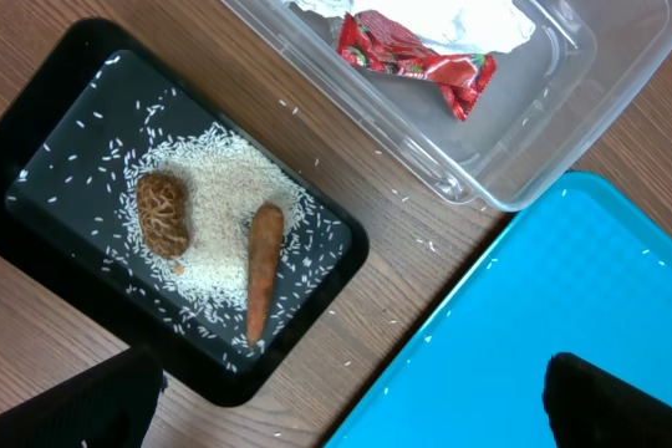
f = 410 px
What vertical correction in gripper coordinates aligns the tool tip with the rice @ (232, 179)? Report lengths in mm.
The up/down move of the end effector in its own frame that lines it up with the rice @ (232, 179) is 41 millimetres down.
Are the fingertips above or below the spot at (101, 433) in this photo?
The fingertips appear above the spot at (101, 433) in the photo.
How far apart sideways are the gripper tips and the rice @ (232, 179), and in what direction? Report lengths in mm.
100 millimetres to the left, more or less.
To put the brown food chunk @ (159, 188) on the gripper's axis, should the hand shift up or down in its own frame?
Go down.
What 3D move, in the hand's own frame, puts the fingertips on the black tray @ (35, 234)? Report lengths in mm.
You'd move 260 millimetres to the left, 79 millimetres down and 219 millimetres forward.
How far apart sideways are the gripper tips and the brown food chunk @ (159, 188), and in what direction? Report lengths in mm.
148 millimetres to the left, more or less.
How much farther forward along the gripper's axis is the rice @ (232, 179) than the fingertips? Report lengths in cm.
Approximately 24.5 centimetres.
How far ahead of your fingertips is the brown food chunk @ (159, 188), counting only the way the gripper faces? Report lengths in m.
Around 0.218 metres forward.
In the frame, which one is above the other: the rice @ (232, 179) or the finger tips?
The rice @ (232, 179) appears above the finger tips in the frame.
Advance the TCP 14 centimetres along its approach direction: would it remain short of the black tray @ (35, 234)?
yes
